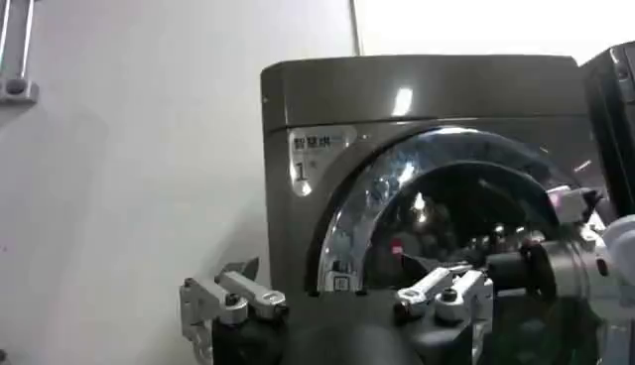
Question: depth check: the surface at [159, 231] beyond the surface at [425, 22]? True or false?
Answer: False.

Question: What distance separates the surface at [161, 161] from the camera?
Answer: 1.35 meters.

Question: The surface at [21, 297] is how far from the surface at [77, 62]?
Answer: 0.96 meters.

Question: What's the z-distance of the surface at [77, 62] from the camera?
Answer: 1.40 meters.

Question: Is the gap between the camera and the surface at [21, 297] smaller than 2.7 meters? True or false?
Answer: True.

